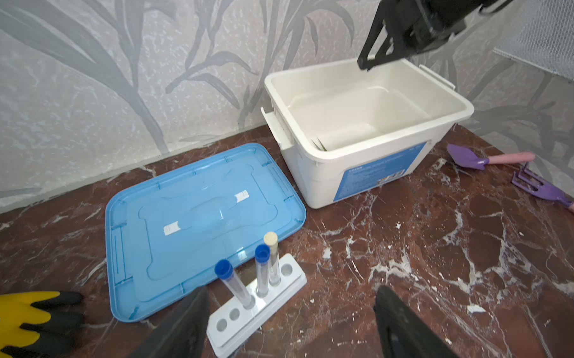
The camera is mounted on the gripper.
the spot at [477, 127] rearward offset from the spot at [432, 135] (mm) = 257
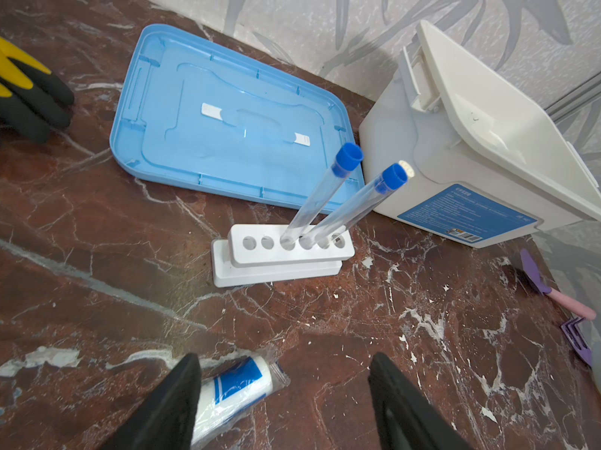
the spot at [339, 19] rearward offset from the spot at [458, 319] (mm) = 69
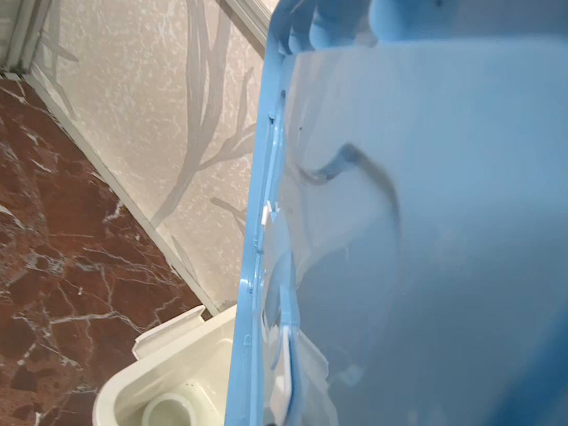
the spot at [166, 99] rearward offset from the spot at [17, 202] (mm) = 87
